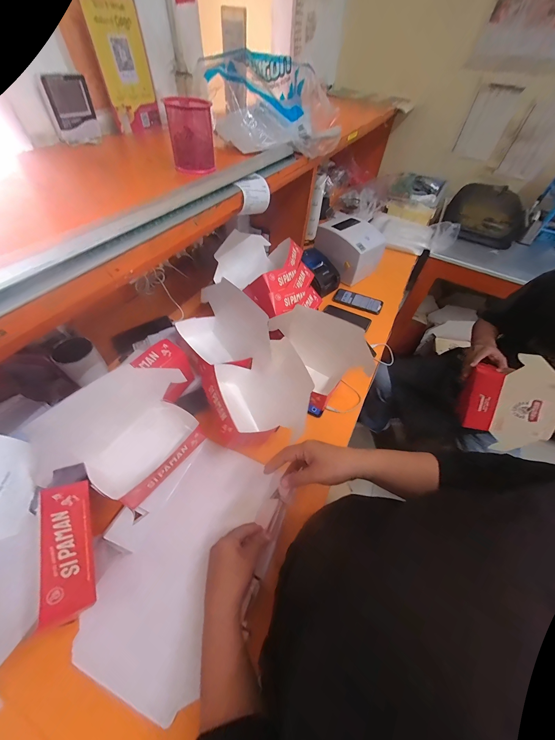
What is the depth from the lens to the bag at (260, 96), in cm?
60.8
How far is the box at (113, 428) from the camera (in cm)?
47.9
